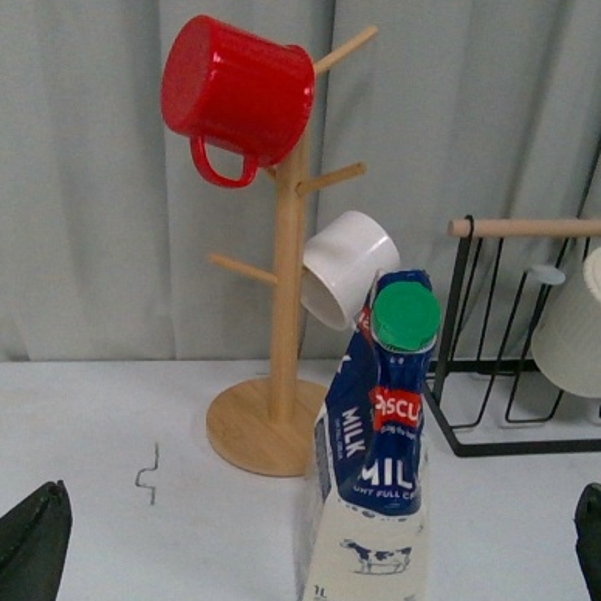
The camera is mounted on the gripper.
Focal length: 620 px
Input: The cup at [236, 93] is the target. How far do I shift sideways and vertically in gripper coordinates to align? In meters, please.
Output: Left 0.019 m, up 0.027 m
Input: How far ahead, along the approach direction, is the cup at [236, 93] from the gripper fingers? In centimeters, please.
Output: 28.4 cm
